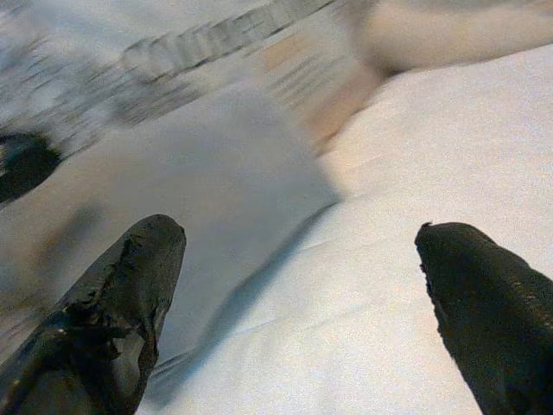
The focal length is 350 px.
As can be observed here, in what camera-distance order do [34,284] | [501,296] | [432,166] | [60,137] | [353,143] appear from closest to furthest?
[501,296] < [34,284] < [60,137] < [432,166] < [353,143]

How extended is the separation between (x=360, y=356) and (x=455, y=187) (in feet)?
0.96

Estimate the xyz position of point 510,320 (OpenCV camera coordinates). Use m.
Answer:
(0.042, 0.021, 0.063)

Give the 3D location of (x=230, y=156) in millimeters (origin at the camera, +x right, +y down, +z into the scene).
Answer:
(-52, -54, 396)

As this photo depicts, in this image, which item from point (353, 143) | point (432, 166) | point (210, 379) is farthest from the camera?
point (353, 143)

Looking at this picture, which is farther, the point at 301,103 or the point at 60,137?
the point at 301,103

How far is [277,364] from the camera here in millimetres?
334

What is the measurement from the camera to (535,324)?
5.9 cm

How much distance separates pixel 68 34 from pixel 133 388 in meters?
0.49

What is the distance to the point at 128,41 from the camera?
484 mm

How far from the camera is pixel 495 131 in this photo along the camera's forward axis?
58.2cm

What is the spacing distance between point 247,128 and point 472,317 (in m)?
0.38

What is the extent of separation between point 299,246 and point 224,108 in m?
0.20

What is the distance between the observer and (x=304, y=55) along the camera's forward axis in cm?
79.4

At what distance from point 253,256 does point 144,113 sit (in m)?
0.25

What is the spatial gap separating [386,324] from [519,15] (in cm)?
95.9

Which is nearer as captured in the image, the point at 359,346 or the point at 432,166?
the point at 359,346

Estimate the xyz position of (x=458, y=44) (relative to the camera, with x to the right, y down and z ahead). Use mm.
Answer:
(488, -433, 943)

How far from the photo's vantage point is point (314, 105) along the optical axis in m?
0.80

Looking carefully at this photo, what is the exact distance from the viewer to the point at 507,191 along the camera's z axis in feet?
1.46

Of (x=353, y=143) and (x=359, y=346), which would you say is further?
(x=353, y=143)

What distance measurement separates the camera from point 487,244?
0.08 meters

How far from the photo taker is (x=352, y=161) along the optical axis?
0.66m
